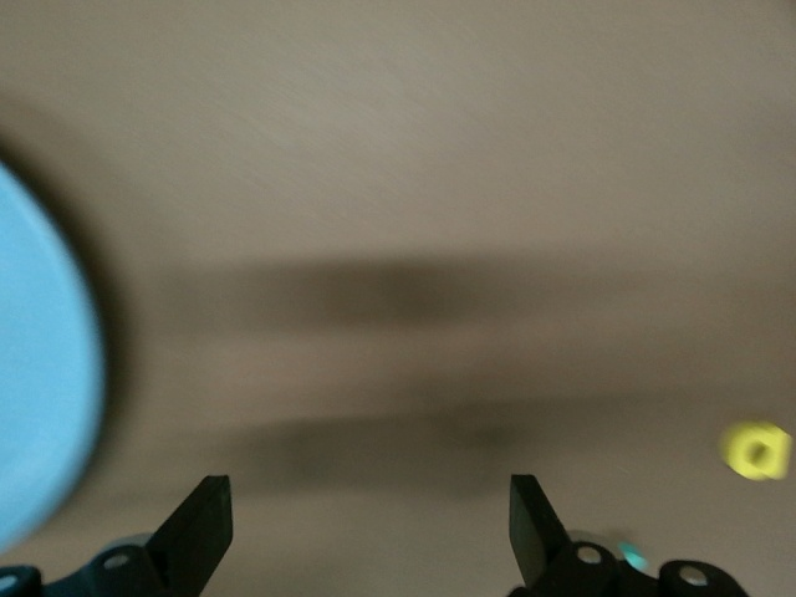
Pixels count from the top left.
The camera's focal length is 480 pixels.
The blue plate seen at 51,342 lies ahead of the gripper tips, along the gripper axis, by 3 centimetres.
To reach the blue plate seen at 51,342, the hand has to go left.
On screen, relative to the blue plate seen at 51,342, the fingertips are lower.
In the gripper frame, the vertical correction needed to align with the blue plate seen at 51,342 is 4 centimetres up.
